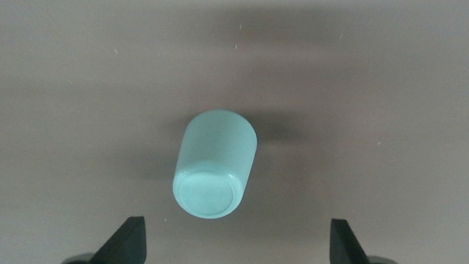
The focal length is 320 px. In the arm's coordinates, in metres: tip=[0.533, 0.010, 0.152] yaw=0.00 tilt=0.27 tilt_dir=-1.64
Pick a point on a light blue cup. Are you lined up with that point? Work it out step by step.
Light blue cup: pixel (219, 142)
Spot straight below the gripper: (251, 112)
Offset right in the image ≈ -0.025 m
Offset up in the image ≈ -0.007 m
Image right, in the arm's axes = (cos(yaw), sin(yaw)) = (cos(0.00), sin(0.00)) = (1.000, 0.000)
Image up, in the arm's axes = (-sin(yaw), cos(yaw)) = (0.000, 1.000)
Move = offset right × image right + offset up × image up = -0.025 × (1.000, 0.000) + (-0.007) × (0.000, 1.000) = (-0.025, -0.007) m
Target = tip + move = (0.533, 0.010) + (-0.025, -0.007) = (0.508, 0.003) m
Length of the move = √((-0.025)² + (-0.007)²) = 0.026 m
Lined up (within 0.02 m)? 0.026 ≥ 0.02, so no
